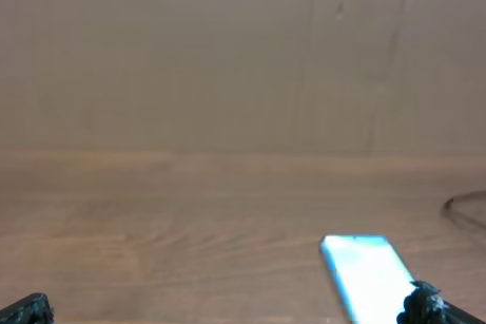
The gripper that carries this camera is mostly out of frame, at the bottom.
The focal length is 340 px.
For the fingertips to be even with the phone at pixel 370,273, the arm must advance 0.203 m.
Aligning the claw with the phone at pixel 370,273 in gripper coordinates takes 0.155 m right and 0.155 m down.
